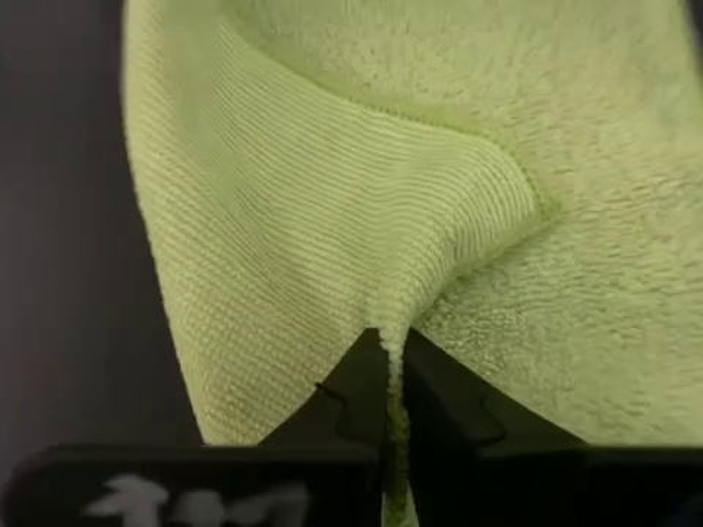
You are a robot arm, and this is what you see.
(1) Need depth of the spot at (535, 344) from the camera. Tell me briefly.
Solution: Close to 11.9cm.
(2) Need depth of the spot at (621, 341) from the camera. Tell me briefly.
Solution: Close to 11.7cm.
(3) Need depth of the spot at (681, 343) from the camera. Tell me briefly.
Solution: Close to 11.6cm.
